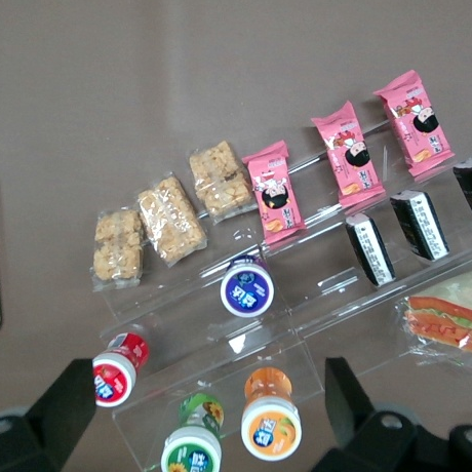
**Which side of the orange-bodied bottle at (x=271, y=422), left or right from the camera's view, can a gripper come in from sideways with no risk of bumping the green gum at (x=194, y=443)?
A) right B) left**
A)

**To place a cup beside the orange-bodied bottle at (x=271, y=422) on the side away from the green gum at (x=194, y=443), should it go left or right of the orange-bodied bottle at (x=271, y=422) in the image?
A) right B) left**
A)

